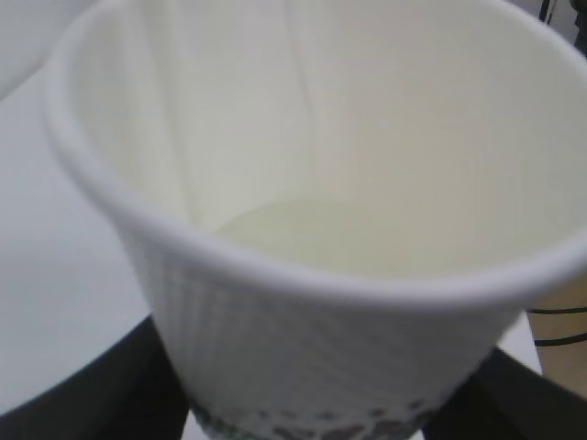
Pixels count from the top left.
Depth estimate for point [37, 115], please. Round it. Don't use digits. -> Twenty-one inches.
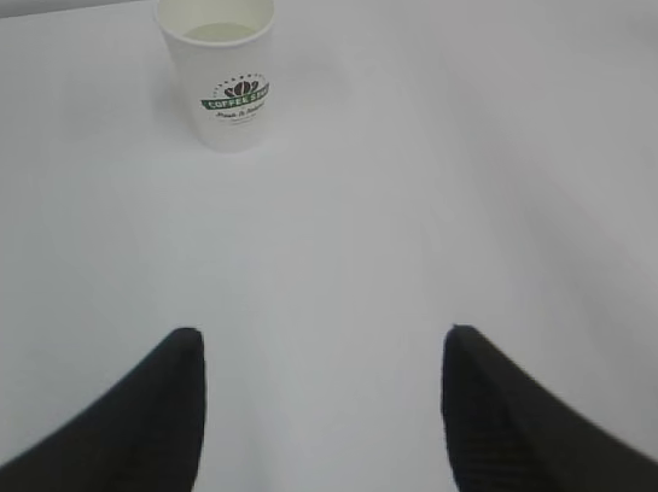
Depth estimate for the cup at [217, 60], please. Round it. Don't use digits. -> Fifteen inches.
